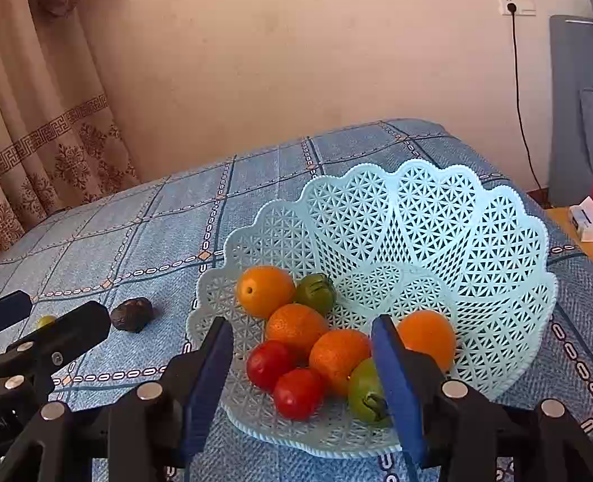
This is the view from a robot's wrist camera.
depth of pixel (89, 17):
86.5 cm.
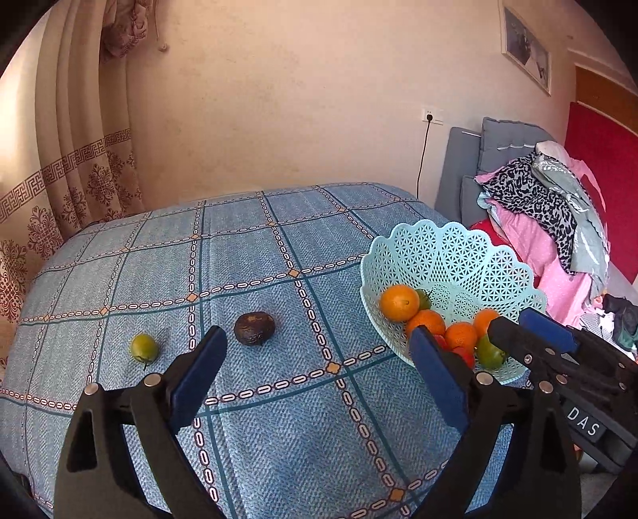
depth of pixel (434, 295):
26.8 cm.
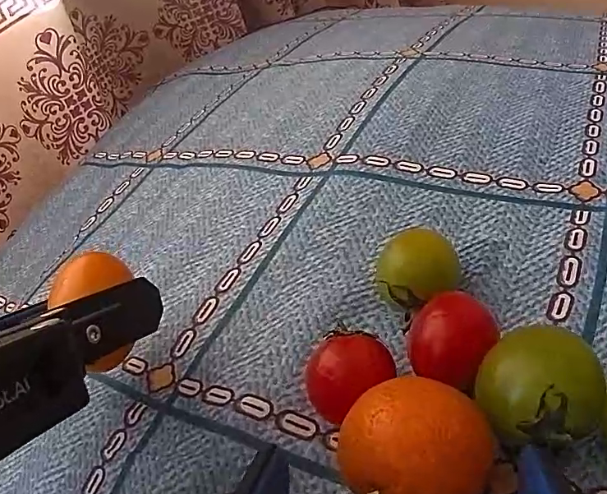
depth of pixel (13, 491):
16.4 cm.
